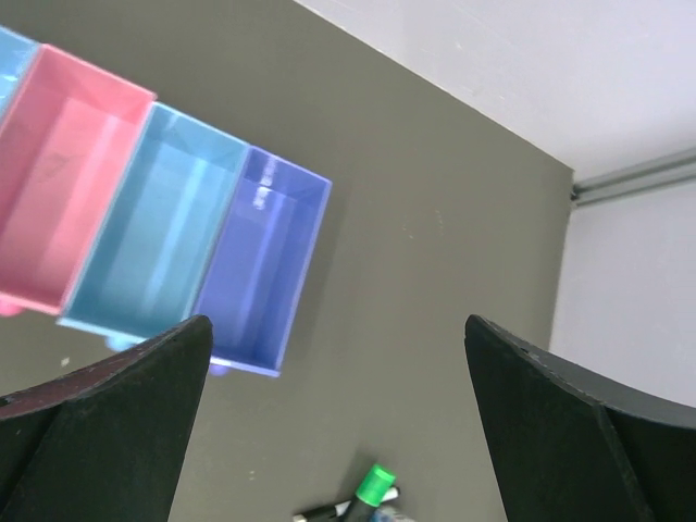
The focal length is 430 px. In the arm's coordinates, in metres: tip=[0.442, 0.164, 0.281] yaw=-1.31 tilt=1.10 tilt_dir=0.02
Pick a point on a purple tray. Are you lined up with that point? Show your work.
Purple tray: at (266, 273)
Where the gripper would land, going straight down: (216, 331)
Gap right in the picture ≈ 0.042 m
Gap up in the picture ≈ 0.055 m
Picture right, in the arm's axes = (cos(yaw), sin(yaw)) = (cos(-1.31), sin(-1.31)) = (0.258, -0.966)
Picture up, in the arm's axes = (-sin(yaw), cos(yaw)) = (0.966, 0.258)
Move = gap right × picture right + gap up × picture up = 0.042 × (0.258, -0.966) + 0.055 × (0.966, 0.258) = (0.064, -0.026) m
Goal = tip + move = (0.442, 0.164) + (0.064, -0.026) = (0.506, 0.138) m
Length of the move = √(0.064² + (-0.026)²) = 0.069 m
Lined up (within 0.02 m)? 0.069 ≥ 0.02, so no
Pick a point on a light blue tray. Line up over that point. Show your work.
Light blue tray: at (153, 250)
Where the gripper would land, going straight down: (216, 331)
Gap right in the picture ≈ -0.058 m
Gap up in the picture ≈ 0.067 m
Picture right, in the arm's axes = (cos(yaw), sin(yaw)) = (cos(-1.31), sin(-1.31)) = (0.258, -0.966)
Picture up, in the arm's axes = (-sin(yaw), cos(yaw)) = (0.966, 0.258)
Move = gap right × picture right + gap up × picture up = -0.058 × (0.258, -0.966) + 0.067 × (0.966, 0.258) = (0.050, 0.073) m
Goal = tip + move = (0.442, 0.164) + (0.050, 0.073) = (0.492, 0.237) m
Length of the move = √(0.050² + 0.073²) = 0.088 m
Lined up before the move (within 0.02 m)? 0.088 ≥ 0.02, so no
